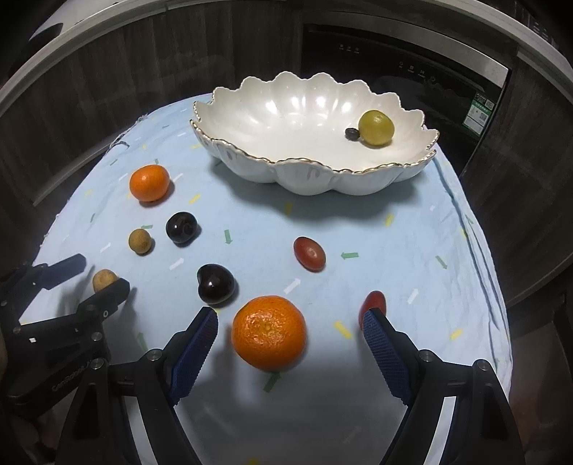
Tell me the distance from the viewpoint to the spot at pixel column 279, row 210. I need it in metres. Approximately 0.21 metres.
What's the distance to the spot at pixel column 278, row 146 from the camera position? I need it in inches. Approximately 10 inches.
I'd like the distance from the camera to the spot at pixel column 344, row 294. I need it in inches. Approximately 6 inches.
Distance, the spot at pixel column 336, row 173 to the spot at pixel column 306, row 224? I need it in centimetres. Approximately 6 centimetres.
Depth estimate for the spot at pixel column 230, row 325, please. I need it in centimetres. Approximately 14 centimetres.
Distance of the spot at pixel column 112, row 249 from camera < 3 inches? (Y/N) N.
